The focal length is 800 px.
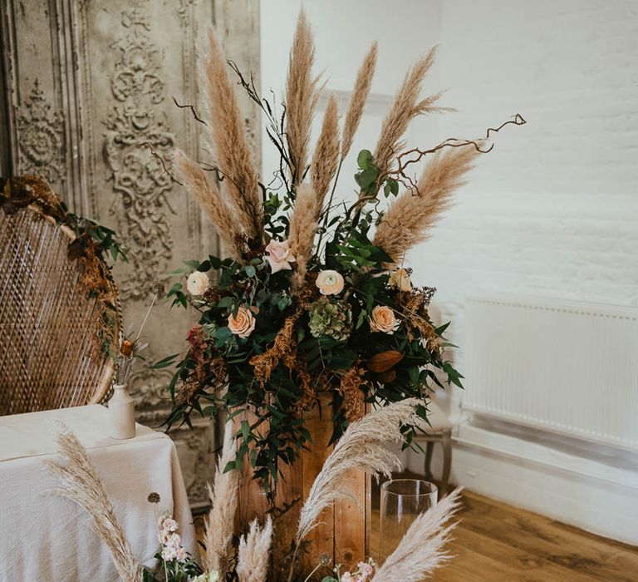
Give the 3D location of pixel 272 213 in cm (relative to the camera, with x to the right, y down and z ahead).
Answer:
(-11, -18, 190)

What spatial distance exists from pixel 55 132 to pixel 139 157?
341 mm

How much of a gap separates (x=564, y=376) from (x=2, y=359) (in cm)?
223

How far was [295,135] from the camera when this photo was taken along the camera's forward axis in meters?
1.83

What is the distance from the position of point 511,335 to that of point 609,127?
979mm

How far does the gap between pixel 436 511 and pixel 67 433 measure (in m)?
0.70

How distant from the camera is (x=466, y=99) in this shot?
393cm

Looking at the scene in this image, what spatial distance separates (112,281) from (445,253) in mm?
1990

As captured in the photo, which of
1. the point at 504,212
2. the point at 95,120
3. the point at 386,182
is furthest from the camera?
the point at 504,212

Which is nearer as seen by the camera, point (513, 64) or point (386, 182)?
point (386, 182)

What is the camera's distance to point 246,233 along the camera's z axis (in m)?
1.85

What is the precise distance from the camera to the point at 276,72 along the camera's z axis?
3.53 meters

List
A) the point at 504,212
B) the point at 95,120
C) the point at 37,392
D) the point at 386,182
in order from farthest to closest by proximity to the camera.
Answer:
the point at 504,212
the point at 95,120
the point at 37,392
the point at 386,182

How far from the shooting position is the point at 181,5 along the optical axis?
3.27m

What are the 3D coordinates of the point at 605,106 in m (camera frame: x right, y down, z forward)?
(1.19, -0.76, 3.33)

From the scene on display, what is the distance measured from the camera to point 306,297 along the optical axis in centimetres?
179

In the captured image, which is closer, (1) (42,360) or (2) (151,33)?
(1) (42,360)

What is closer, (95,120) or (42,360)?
(42,360)

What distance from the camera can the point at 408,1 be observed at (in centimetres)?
392

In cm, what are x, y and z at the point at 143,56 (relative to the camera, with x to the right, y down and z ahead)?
(-70, -94, 321)

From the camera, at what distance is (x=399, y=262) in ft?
6.22

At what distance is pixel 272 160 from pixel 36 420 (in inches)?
74.3

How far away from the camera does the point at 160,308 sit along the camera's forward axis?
3369 mm
